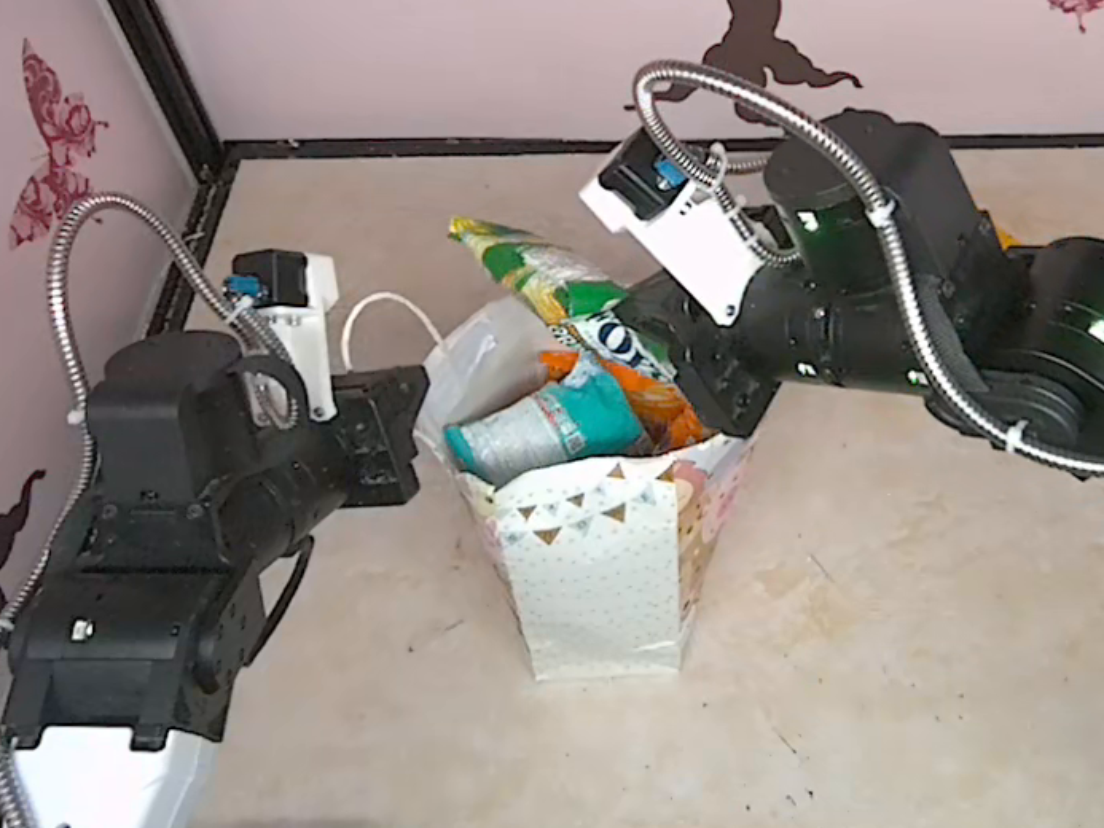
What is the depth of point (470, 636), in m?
0.90
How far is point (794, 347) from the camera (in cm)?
51.2
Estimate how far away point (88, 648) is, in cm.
45.9
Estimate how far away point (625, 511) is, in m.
0.72
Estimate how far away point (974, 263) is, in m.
0.46
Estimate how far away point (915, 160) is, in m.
0.43
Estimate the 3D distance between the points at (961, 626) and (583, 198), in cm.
55.8
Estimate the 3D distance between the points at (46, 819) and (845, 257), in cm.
36.5
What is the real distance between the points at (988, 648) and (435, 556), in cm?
44.2
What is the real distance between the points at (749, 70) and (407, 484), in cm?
71.7
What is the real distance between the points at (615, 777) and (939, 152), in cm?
59.5
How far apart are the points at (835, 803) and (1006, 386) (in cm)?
52.1
